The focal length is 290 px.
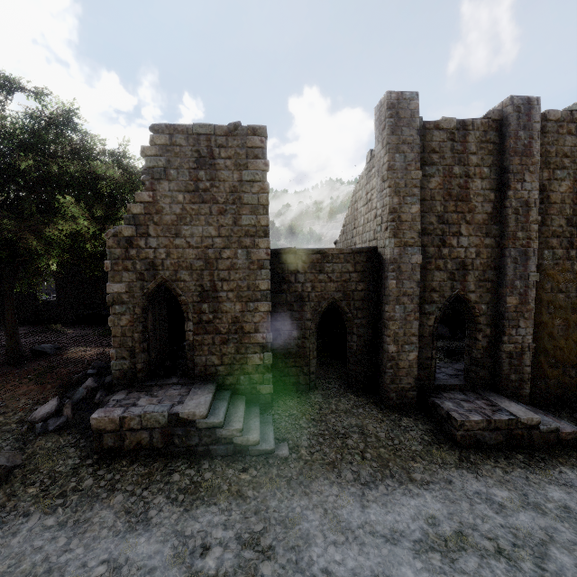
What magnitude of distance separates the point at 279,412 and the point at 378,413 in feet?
13.1

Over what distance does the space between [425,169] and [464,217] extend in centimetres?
261

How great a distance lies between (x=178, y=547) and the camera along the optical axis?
21.6 feet

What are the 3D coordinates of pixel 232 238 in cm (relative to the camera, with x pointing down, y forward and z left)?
(-192, 1106, 216)

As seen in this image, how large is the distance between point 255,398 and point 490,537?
797cm

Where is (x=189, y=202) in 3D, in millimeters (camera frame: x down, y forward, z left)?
(-3229, 10820, 3703)

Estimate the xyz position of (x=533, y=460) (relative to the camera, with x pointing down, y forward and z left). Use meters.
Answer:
(5.86, 9.85, -8.36)

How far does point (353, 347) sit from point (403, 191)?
22.5ft

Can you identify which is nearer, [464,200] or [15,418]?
[15,418]

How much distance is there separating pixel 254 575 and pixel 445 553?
4.60m

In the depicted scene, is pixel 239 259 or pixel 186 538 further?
pixel 239 259

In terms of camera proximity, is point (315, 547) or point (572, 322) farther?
point (572, 322)

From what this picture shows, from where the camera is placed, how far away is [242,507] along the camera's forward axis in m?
7.66

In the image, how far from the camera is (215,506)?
762cm

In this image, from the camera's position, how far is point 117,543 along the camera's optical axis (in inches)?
259

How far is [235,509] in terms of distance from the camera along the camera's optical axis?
7.55 meters

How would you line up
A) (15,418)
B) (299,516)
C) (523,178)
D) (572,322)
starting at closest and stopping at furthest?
(299,516) < (15,418) < (523,178) < (572,322)

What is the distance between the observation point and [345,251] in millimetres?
12625

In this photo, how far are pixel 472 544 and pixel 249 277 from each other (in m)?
9.99

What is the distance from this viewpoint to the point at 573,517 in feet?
26.3

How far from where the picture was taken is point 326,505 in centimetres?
791

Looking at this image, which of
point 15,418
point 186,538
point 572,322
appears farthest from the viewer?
point 572,322

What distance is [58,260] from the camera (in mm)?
12695
